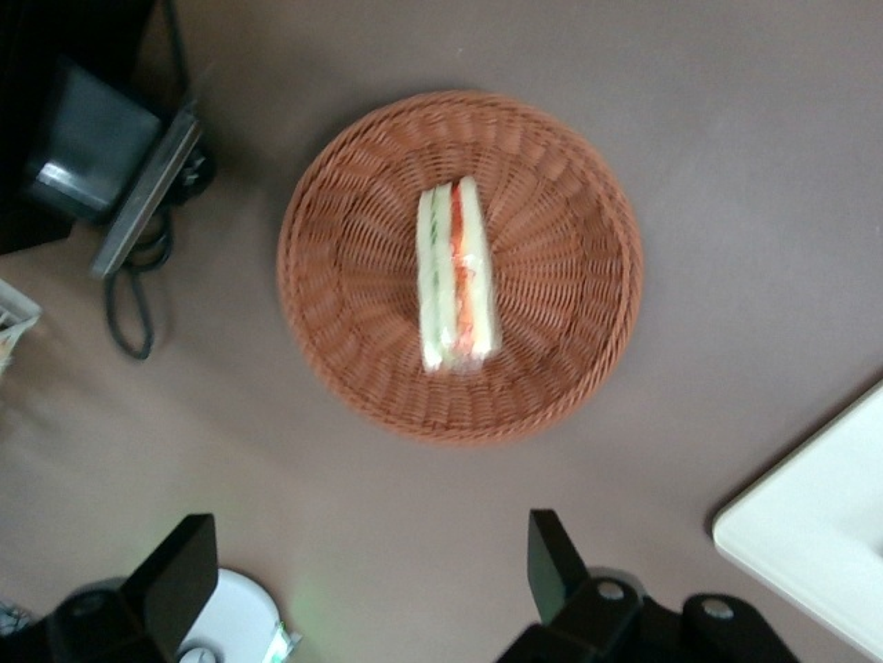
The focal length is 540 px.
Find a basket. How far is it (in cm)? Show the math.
Position in the image: (331, 249)
Opposite edges: (305, 171), (616, 364)
Apparent size = √((616 − 305)² + (364 − 171)²) = 366 px
Physical size ≈ 29.3 cm
Depth = focal length × physical size ÷ apparent size = 540 × 29.3 ÷ 366 = 43.2 cm
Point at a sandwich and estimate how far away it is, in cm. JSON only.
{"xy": [453, 274], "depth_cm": 39.4}
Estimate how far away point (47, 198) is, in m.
0.41
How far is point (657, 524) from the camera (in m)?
0.56
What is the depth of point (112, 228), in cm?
43.3
